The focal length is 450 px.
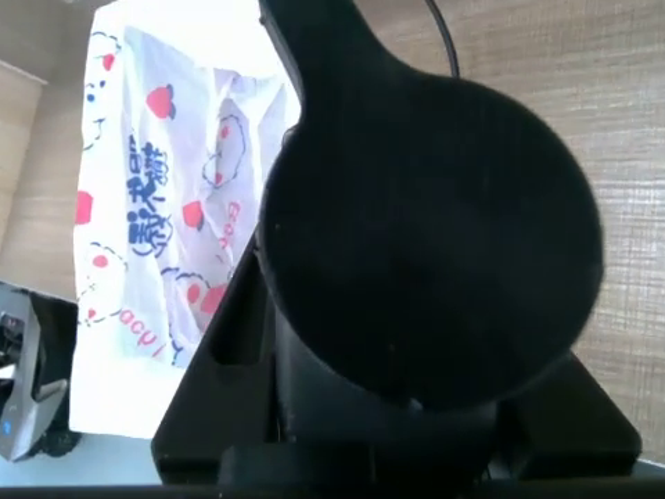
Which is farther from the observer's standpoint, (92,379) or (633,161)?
(92,379)

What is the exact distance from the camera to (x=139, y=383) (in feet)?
1.107

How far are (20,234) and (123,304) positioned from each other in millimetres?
450

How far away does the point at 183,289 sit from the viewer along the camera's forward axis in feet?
1.299

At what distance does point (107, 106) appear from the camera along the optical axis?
1.151 ft

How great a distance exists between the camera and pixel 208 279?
391 millimetres

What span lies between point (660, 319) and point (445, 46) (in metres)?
0.195

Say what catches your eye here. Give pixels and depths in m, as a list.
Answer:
- bag (155, 236): 0.385 m

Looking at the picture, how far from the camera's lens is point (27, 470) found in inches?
69.26

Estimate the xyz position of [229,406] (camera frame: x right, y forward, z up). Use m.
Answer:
(-0.017, 0.075, -0.026)

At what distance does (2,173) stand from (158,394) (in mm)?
559

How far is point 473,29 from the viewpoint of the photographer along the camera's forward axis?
292mm

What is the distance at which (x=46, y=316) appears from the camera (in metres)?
1.523

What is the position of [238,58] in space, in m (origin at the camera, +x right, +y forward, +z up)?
(-0.080, 0.378, 0.161)

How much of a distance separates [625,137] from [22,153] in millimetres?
804

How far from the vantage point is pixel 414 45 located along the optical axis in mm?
315

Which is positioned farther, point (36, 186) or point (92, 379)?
point (36, 186)

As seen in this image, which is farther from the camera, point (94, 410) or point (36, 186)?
point (36, 186)
